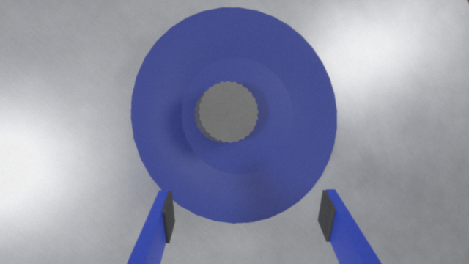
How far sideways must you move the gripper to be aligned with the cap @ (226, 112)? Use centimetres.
1.3cm left
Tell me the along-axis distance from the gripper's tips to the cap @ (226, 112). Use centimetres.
10.8cm
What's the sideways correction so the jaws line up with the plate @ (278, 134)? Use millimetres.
42mm right
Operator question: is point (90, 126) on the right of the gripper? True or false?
false
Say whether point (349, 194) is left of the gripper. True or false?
false
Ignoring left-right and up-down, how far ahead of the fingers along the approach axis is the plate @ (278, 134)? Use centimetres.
13.9cm
